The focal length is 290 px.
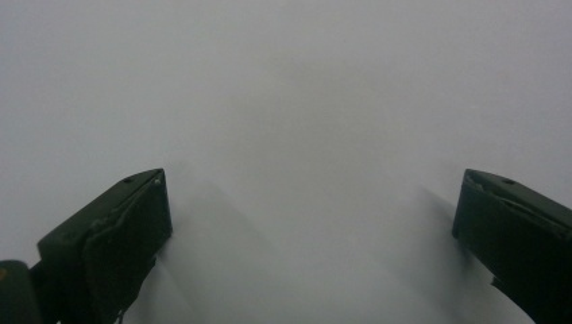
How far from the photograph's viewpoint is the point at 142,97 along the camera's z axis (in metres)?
0.13

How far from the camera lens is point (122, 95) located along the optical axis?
135 millimetres

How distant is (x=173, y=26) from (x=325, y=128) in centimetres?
9.5

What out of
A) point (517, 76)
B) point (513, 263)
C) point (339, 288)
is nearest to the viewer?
point (513, 263)

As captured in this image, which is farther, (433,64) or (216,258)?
(433,64)

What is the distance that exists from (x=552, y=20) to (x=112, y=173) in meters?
0.22

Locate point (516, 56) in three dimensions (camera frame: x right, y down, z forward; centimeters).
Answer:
(11.2, -5.1, 14.1)

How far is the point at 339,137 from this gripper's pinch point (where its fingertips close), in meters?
0.03

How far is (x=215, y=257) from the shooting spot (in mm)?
109

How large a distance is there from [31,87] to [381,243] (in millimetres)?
170

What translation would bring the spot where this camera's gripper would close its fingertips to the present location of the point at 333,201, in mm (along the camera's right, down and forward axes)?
(11, 10, 6)

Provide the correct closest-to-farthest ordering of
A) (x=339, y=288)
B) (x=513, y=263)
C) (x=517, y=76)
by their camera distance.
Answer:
(x=513, y=263) → (x=339, y=288) → (x=517, y=76)

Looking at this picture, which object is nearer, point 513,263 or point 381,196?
point 513,263

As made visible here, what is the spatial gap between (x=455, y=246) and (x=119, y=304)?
113mm

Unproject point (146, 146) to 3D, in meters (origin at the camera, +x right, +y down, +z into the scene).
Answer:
(-0.060, -0.006, 0.125)

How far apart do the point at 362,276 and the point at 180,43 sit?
134 mm

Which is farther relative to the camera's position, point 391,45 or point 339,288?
point 391,45

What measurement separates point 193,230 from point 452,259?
0.325 ft

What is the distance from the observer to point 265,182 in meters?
0.12

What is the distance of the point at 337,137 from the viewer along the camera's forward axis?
0.13m

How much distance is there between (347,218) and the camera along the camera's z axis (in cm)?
11.6

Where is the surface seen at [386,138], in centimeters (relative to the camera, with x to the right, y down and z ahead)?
(4.4, -1.0, 12.8)

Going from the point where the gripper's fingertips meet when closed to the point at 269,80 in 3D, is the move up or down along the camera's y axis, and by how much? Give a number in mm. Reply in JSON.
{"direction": "up", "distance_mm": 45}

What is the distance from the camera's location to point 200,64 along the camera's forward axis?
0.14 metres

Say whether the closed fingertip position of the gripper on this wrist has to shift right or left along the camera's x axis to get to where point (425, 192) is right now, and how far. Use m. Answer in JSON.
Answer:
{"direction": "right", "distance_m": 0.049}

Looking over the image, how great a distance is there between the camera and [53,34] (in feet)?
0.48

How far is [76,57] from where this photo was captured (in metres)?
0.14
